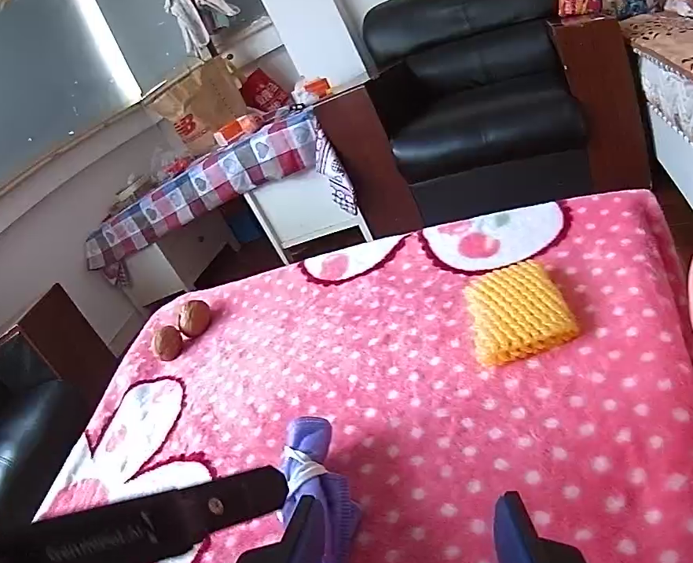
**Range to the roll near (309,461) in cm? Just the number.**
22.3

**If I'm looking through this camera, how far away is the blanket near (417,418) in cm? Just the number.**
25.1

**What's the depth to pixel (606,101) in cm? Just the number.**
112.3

